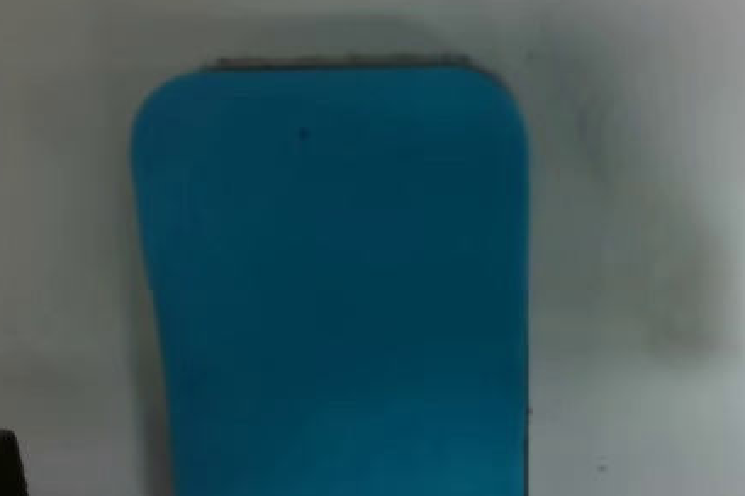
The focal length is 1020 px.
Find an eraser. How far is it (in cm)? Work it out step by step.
Pixel: (341, 367)
Endpoints: (163, 366), (526, 366)
Span in the image = 526 - 163 = 363 px
Actual span ~ 5.0 cm
Distance from the camera = focal length * actual span / span in the image = 1020 * 5.0 / 363 = 14.0 cm
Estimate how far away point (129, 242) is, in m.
0.156
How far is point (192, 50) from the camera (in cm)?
14.3
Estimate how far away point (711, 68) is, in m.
0.130
